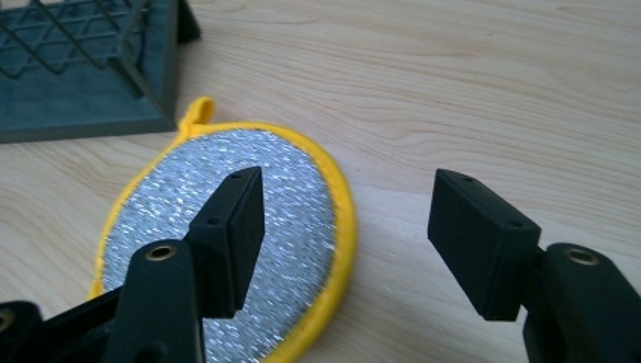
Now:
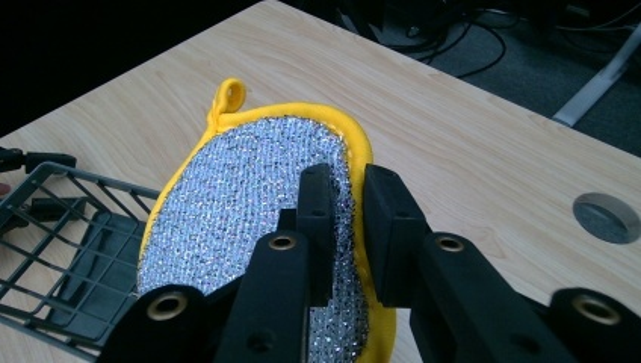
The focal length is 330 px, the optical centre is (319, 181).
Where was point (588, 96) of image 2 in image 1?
out of view
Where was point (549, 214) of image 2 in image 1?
out of view
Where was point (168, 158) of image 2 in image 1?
out of view
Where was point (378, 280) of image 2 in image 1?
on the gripper
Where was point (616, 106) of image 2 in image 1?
out of view
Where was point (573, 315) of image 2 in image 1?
on the gripper
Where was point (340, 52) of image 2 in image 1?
out of view
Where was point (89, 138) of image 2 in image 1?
out of view
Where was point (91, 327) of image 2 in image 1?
out of view
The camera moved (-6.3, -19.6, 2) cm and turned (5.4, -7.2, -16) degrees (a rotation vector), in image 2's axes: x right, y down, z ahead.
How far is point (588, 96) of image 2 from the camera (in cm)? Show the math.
Match in image 1: out of view, so can't triangulate
Depth ≈ 120.7 cm
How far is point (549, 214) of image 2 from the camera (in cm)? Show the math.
Match in image 1: out of view, so can't triangulate
Depth ≈ 28.2 cm
